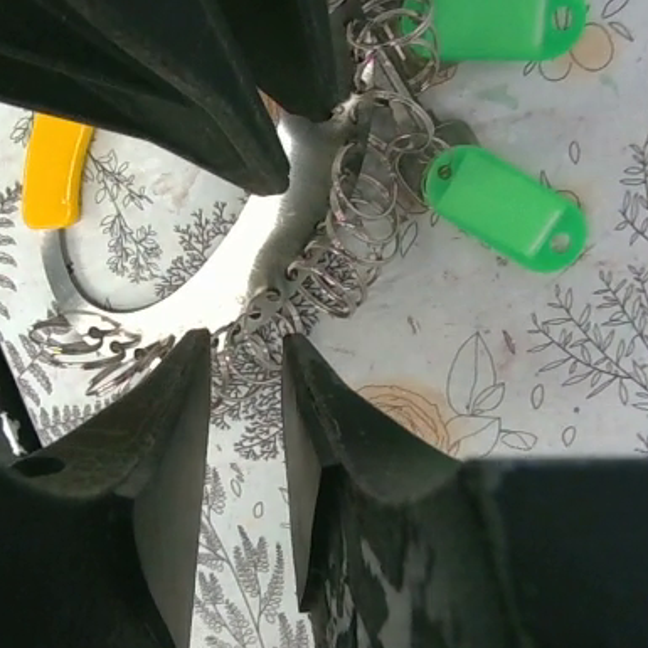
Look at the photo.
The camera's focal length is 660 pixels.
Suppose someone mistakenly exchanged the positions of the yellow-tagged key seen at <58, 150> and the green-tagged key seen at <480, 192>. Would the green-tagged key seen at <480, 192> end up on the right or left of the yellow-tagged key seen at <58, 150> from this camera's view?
Left
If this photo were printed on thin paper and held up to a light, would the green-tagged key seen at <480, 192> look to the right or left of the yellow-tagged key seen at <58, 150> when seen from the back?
Left
